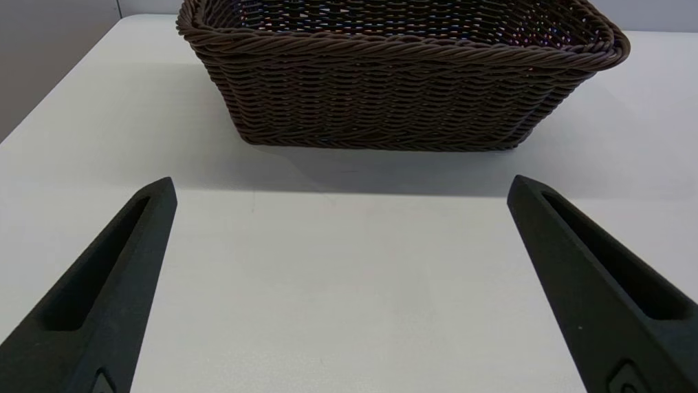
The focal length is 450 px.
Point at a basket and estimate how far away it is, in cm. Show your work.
Location: (397, 58)
Opposite edges: (195, 53), (629, 53)
Size in the image = 629 - 195 = 434 px
Physical size: about 27.1 cm
Depth = focal length * physical size / size in the image = 450 * 27.1 / 434 = 28.1 cm
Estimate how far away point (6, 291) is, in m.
0.243
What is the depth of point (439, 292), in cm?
25.0
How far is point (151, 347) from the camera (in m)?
0.220
